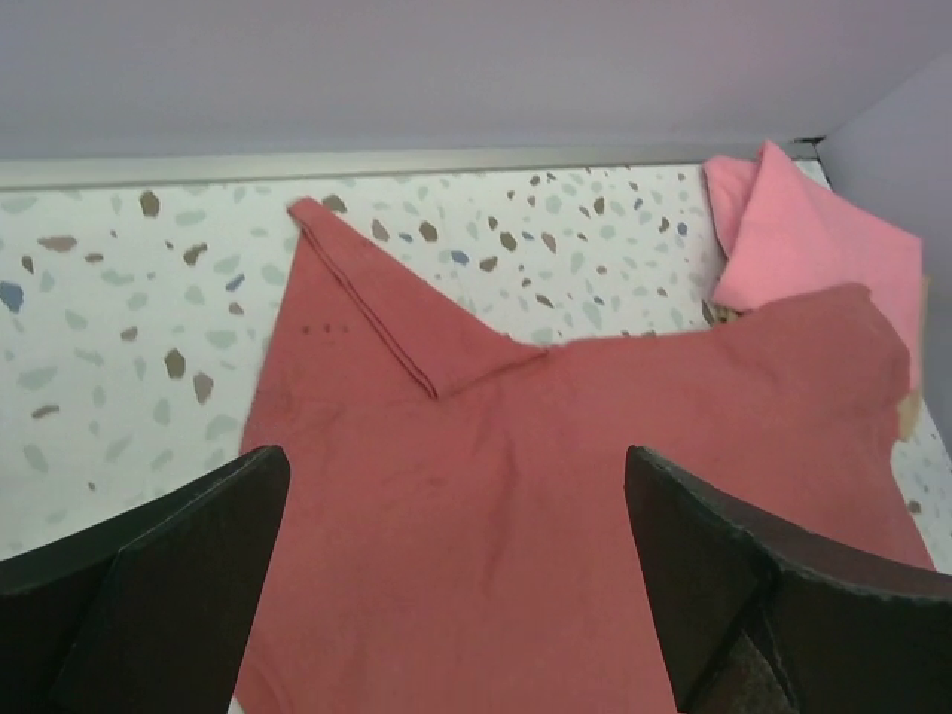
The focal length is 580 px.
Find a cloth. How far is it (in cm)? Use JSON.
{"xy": [792, 237], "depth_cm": 55.8}
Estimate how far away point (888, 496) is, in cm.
57.3
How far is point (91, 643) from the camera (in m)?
0.073
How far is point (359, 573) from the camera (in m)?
0.380
